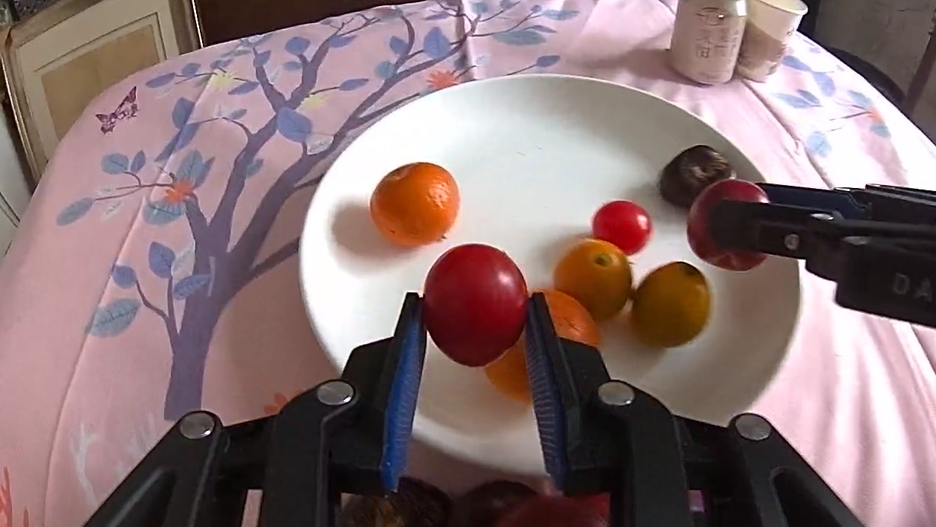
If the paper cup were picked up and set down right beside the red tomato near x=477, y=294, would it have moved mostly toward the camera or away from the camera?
Toward the camera.
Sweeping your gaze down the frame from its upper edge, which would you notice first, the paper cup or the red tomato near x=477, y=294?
The paper cup.
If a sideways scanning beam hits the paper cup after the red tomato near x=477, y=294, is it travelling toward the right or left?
Right.
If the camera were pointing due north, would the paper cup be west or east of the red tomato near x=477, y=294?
East.
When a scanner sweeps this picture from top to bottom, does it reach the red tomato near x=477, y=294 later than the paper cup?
Yes.
